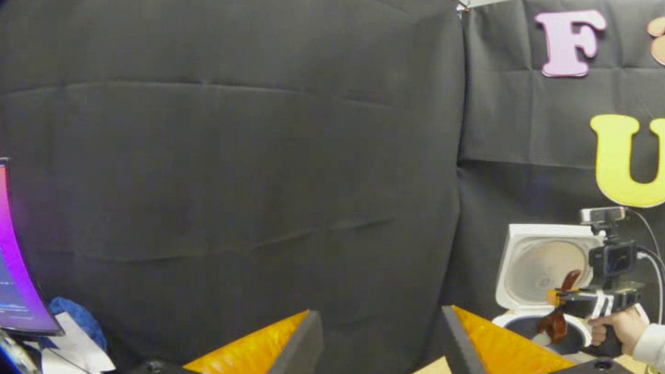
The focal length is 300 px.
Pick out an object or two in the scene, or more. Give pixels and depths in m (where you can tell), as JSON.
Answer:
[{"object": "cooker", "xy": [542, 266], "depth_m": 0.564}, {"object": "spoon", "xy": [557, 318]}]

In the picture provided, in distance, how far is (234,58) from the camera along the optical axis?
612 mm

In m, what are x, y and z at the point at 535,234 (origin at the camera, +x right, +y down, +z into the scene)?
(0.447, 0.127, 0.537)

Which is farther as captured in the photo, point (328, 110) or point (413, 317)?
point (413, 317)

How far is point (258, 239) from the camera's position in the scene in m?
0.702

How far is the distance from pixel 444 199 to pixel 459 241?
8.99 inches

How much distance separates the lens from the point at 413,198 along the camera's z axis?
39.73 inches

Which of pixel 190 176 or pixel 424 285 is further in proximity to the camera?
pixel 424 285

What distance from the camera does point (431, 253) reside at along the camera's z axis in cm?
108.9

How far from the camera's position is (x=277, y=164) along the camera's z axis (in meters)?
0.714

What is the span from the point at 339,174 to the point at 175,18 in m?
0.641

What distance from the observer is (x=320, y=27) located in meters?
0.727

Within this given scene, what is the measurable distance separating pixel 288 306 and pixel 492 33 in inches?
57.68

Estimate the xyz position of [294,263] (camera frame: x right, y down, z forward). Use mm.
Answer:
(-106, 231, 766)

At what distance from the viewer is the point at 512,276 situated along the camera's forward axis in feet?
1.958

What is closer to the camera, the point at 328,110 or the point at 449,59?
the point at 328,110

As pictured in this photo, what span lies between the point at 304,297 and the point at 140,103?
0.700 meters

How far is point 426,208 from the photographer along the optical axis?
1.050m
